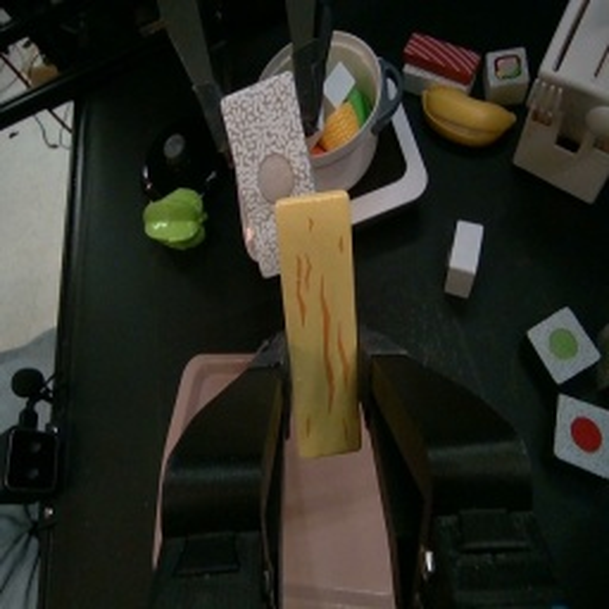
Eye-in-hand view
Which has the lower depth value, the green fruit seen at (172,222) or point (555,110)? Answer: point (555,110)
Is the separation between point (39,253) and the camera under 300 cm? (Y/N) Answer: Y
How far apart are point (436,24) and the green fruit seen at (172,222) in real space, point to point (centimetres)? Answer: 30.7 cm
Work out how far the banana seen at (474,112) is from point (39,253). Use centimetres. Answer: 150.2 cm
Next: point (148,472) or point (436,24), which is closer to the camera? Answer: point (148,472)
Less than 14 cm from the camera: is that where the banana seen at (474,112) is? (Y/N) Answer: N
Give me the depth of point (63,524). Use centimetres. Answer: 31.2 cm
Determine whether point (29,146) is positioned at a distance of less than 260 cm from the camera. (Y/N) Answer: Y
